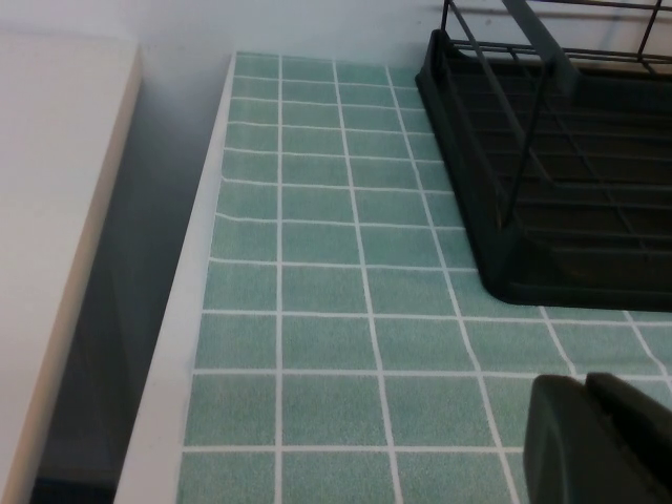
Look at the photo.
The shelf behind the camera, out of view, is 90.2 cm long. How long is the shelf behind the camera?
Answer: 90.2 cm
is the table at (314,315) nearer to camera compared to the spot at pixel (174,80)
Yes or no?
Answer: yes
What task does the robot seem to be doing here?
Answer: Unclear, perhaps approaching a dish rack
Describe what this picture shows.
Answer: A green tiled surface with white grid lines has a black wire rack with a tray at the upper right, and part of a dark gripper shows at the lower right.
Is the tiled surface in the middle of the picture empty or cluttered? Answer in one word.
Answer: Empty
